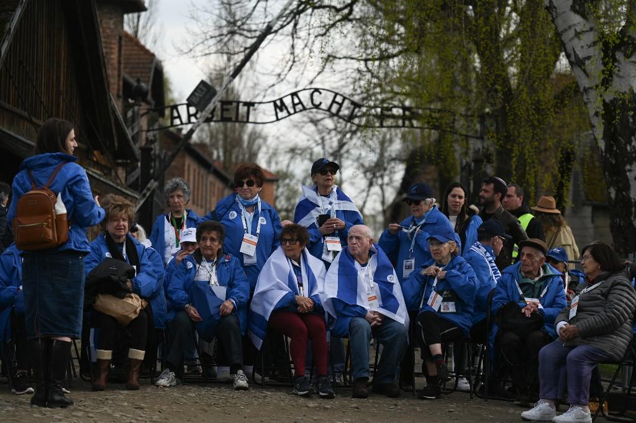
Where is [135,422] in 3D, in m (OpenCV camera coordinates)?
(-1.34, 1.55, 7.13)

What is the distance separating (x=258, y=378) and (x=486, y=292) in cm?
257

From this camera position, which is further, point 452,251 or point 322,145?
point 322,145

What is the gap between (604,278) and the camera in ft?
27.0

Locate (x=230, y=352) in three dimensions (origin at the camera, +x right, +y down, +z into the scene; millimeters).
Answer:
(-842, 1350, 9320)

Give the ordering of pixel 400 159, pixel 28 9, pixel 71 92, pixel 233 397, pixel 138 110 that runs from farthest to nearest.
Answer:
pixel 400 159 → pixel 138 110 → pixel 71 92 → pixel 28 9 → pixel 233 397

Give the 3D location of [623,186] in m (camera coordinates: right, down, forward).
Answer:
(3.79, -0.31, 12.05)

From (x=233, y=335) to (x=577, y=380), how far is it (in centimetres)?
323

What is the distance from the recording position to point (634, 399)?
8.70 meters

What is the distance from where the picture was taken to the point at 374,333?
375 inches

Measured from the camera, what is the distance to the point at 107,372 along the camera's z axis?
28.5 feet

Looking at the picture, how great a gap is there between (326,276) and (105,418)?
299 cm

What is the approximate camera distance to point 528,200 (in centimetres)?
1861

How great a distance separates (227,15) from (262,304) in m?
11.8

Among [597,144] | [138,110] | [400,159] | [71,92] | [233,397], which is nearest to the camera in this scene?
[233,397]

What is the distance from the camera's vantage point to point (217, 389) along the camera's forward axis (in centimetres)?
920

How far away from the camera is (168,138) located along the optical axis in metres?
58.9

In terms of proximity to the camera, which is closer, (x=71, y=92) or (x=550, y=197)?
(x=550, y=197)

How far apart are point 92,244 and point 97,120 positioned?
11728mm

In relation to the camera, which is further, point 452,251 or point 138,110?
point 138,110

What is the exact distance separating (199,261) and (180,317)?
2.00 feet

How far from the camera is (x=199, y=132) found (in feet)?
180

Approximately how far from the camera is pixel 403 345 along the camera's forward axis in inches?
369
